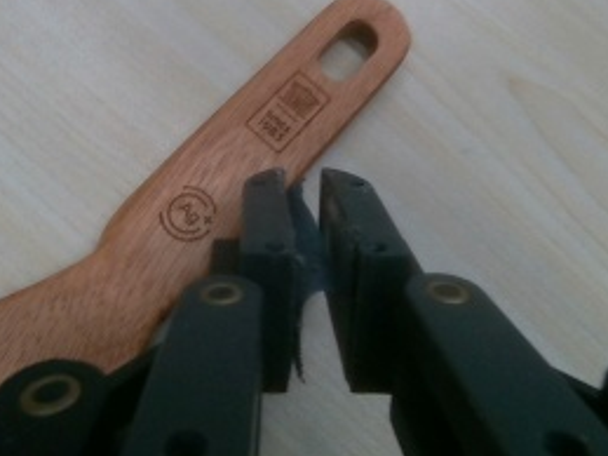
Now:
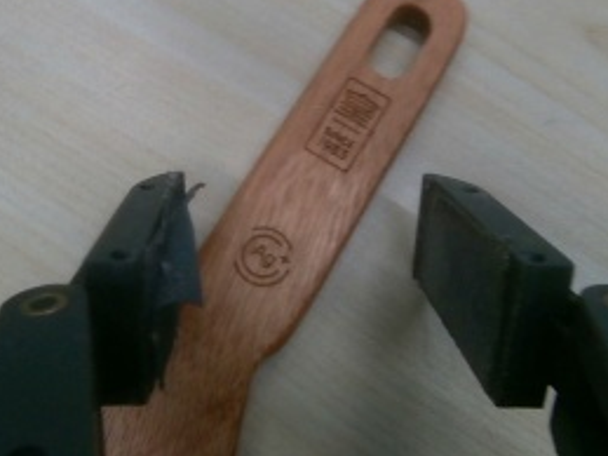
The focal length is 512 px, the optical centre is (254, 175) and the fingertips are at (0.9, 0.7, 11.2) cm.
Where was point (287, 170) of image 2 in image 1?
[225, 141]
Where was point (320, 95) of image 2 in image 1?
[268, 81]
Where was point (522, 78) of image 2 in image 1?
[448, 108]
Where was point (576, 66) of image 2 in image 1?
[495, 109]
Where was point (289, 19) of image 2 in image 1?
[253, 10]
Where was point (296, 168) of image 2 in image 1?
[234, 140]
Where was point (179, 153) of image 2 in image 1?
[128, 110]
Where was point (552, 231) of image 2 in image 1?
[451, 245]
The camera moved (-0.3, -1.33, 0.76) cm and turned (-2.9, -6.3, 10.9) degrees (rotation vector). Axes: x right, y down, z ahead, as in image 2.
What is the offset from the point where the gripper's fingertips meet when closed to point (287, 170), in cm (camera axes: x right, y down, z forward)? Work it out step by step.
Match in image 1: (225, 141)
Lens distortion: small
With the camera's turn undone = (225, 141) rotated by (2.9, 6.3, -10.9) degrees = (273, 116)
Disparity in y = 116 - 170 = -54 px
Pixels from centre = 116 - 175 = -59 px
Depth = (focal length * move down - pixels from centre * move ahead) / disparity = (512 * (-1.33) - (-59) * 0.76) / (-54) = (-680.96 - (-44.84)) / (-54) = -636.12 / (-54) = 11.8 cm
Right of the camera = (x - centre x) * depth / focal length = (287 - 254) * 11.8 / 512 = 0.8 cm
Down from the camera = (y - centre y) * depth / focal length = (170 - 175) * 11.8 / 512 = -0.1 cm
Offset = (right, down, depth) - fingertips = (0.8, -0.1, 11.8) - (0.9, 0.7, 11.2) = (-0.1, -0.8, 0.6) cm
If I closed now, would that point be between the fingertips? maybe
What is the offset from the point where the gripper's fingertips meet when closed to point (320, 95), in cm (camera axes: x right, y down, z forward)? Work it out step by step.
Match in image 1: (268, 81)
Lens distortion: small
With the camera's turn undone = (268, 81) rotated by (2.9, 6.3, -10.9) degrees = (304, 47)
Disparity in y = 47 - 95 = -48 px
Pixels from centre = 47 - 175 = -128 px
Depth = (focal length * move down - pixels from centre * move ahead) / disparity = (512 * (-1.33) - (-128) * 0.76) / (-48) = (-680.96 - (-97.28)) / (-48) = -583.68 / (-48) = 12.2 cm
Right of the camera = (x - centre x) * depth / focal length = (320 - 254) * 12.2 / 512 = 1.6 cm
Down from the camera = (y - centre y) * depth / focal length = (95 - 175) * 12.2 / 512 = -1.9 cm
Offset = (right, down, depth) - fingertips = (1.6, -1.9, 12.2) - (0.9, 0.7, 11.2) = (0.7, -2.6, 1.0) cm
If I closed now, would that point be between the fingertips? no
